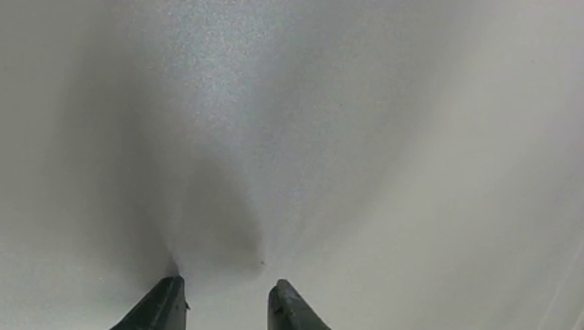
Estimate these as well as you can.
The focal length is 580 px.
Can you tell how far the pale sheet at pixel column 47, row 99 is from the camera? Measure in cm. Leave out the unit. 10.9
What's the camera's distance to point column 309, row 173? Measure in cm. Leave out the unit. 14.7
From the pale sheet at pixel column 47, row 99, how far is point column 254, row 171? Measure in cm. Leave out the unit. 5.1
quick q: point column 254, row 171 farther from cam than point column 263, row 323? (yes/no) No
Figure out whether point column 306, row 239 or point column 392, row 305 is nearer the camera. point column 306, row 239
How much further from the camera does point column 539, row 152 appear to be than point column 94, row 246? Measure in cm. Leave out the unit. 6.0
